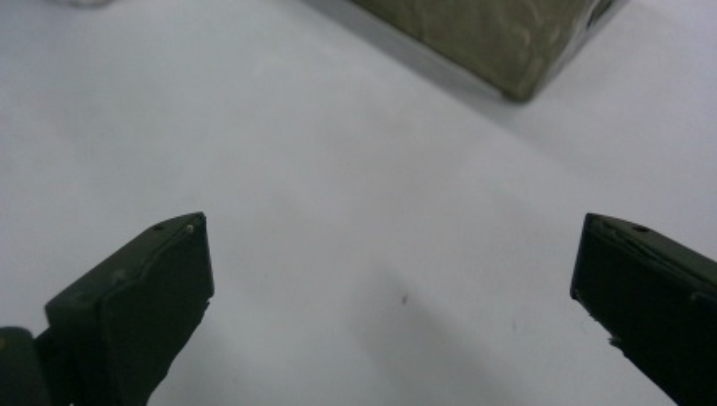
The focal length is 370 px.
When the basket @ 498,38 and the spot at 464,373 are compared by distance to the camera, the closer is the spot at 464,373.
